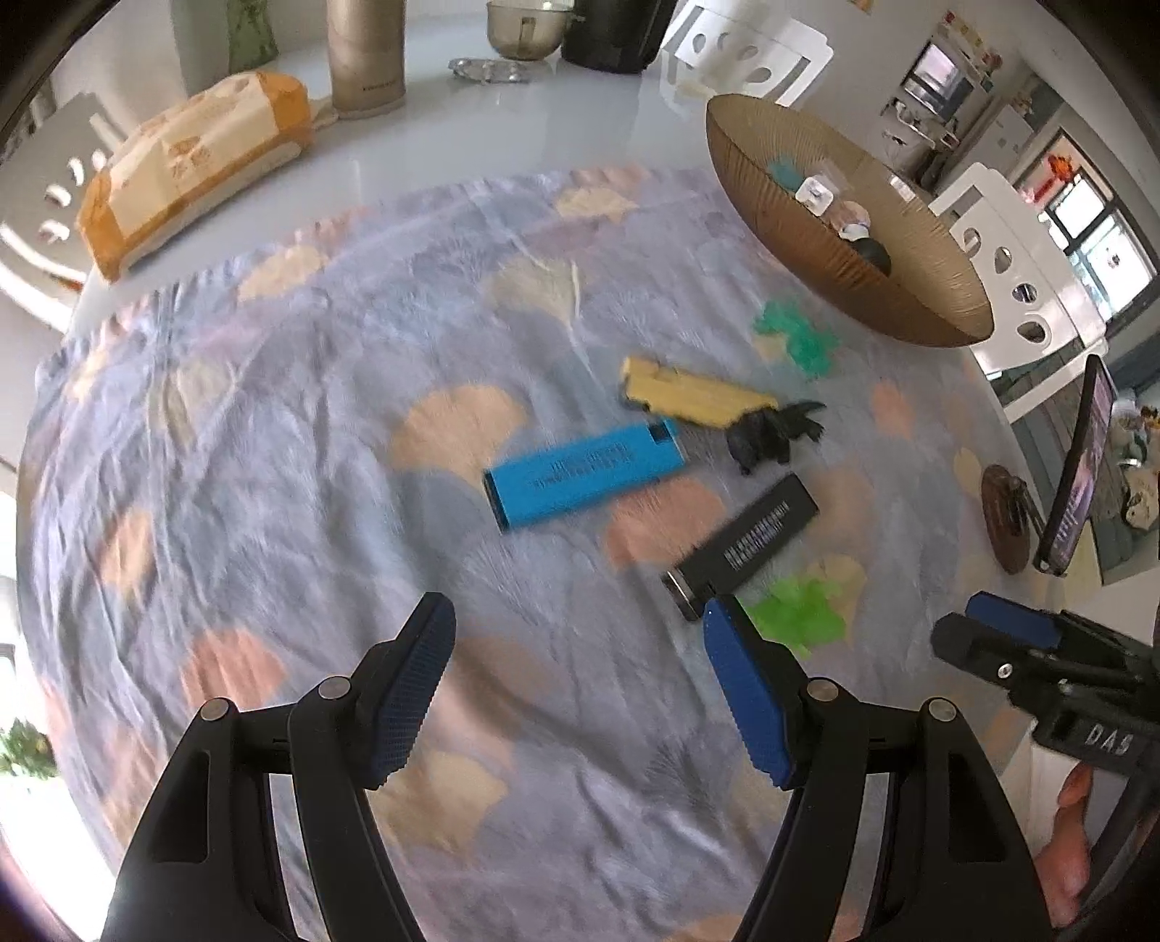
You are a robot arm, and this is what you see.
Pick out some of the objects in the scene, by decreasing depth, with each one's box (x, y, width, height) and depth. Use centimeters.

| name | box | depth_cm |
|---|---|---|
| brown oval bowl | [706, 94, 288, 253] | 26.4 |
| green plastic toy | [753, 299, 85, 80] | 21.3 |
| green plastic toy | [745, 578, 100, 79] | 17.4 |
| black plastic toy | [726, 401, 99, 74] | 17.0 |
| black rectangular box | [663, 474, 156, 147] | 16.8 |
| blue rectangular box | [484, 420, 201, 110] | 16.1 |

